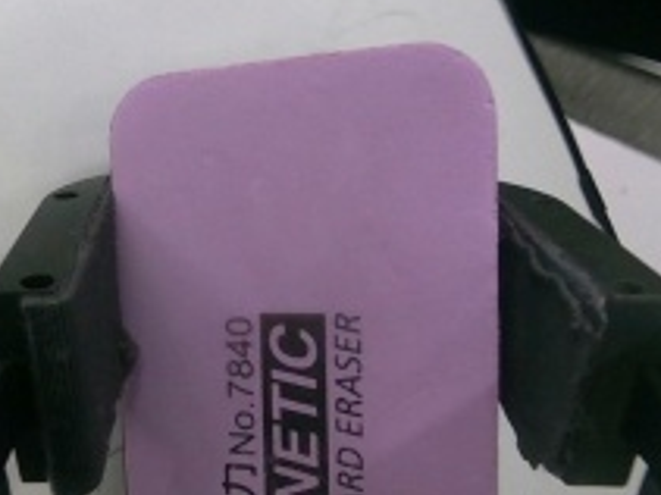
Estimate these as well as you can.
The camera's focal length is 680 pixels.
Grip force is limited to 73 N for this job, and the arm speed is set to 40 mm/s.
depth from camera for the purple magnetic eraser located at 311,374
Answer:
approximately 95 mm
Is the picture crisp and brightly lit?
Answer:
No, it looks soft and a bit grainy, with fairly dim lighting.
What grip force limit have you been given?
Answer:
The grip force limit is 73 N.
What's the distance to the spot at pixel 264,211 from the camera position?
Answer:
approximately 92 mm
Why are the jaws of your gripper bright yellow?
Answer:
They aren't yellow; the jaws in view are black or dark grey.
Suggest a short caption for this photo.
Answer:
Gripper holding a board eraser
